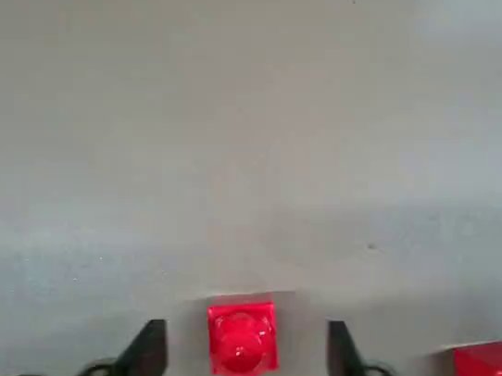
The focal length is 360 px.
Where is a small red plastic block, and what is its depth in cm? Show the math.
Position in the image: (242, 332)
Edges: (208, 340), (276, 336)
Span in pixels = sqrt((276 - 208)**2 + (340 - 336)**2) = 68 px
Actual span ~ 3.2 cm
Depth = focal length * actual span / span in pixels = 360 * 3.2 / 68 = 16.9 cm
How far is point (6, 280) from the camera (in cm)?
20.2
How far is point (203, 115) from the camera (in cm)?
21.4
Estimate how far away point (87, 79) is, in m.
0.21
